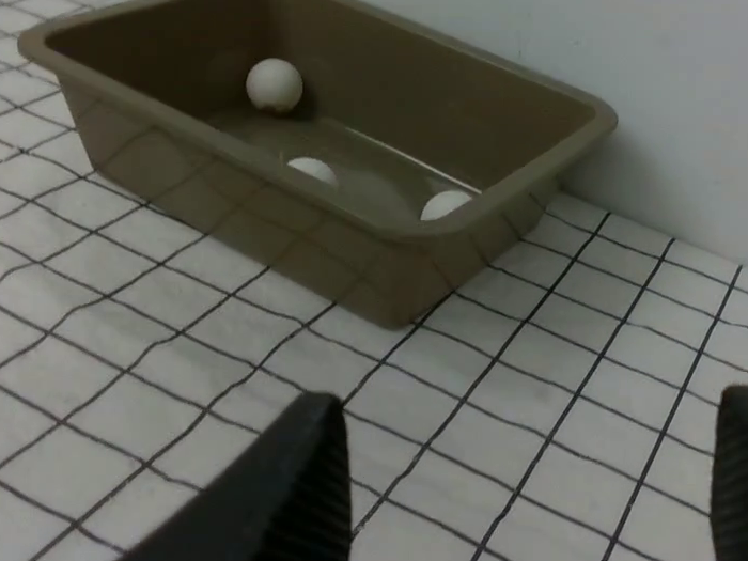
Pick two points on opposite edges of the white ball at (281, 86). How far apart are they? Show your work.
Real span ≈ 3.8 cm
Edges: (247, 78), (301, 91)
Apparent span = √((301 - 247)² + (91 - 78)²) = 56 px
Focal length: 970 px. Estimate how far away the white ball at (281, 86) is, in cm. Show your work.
Distance = focal length · real span / apparent span = 970 · 3.8 / 56 = 65.8 cm
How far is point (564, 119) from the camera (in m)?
0.622
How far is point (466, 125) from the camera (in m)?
0.661
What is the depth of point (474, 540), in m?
0.413
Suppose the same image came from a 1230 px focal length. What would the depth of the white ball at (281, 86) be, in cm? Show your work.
Distance = focal length · real span / apparent span = 1230 · 3.8 / 56 = 83.5 cm
